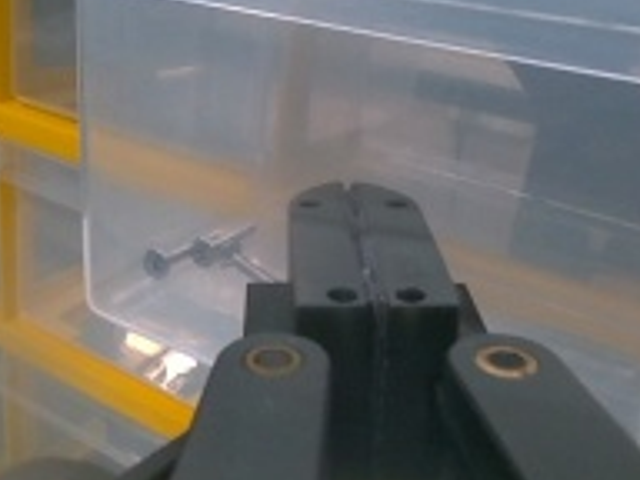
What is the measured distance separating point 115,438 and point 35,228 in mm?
87

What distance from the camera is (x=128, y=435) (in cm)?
27.9

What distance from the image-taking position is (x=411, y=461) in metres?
0.087

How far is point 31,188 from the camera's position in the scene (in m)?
0.260

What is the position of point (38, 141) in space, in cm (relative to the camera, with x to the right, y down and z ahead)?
(-10.1, -3.5, 25.4)

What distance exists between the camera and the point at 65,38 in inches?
9.55

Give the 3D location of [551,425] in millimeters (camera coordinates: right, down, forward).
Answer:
(20, 16, 65)

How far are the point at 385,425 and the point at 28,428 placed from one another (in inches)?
11.11

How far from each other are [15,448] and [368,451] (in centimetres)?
29.2

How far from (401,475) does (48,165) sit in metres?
0.206

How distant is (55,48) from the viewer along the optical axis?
0.806 ft

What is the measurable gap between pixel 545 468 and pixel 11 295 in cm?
27.8

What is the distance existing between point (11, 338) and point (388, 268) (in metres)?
0.252

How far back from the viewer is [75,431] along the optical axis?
289mm

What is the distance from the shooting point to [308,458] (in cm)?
6.0

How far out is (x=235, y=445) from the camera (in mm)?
61

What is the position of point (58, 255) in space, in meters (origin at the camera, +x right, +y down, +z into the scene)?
(-0.101, 0.006, 0.274)

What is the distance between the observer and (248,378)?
0.071 m
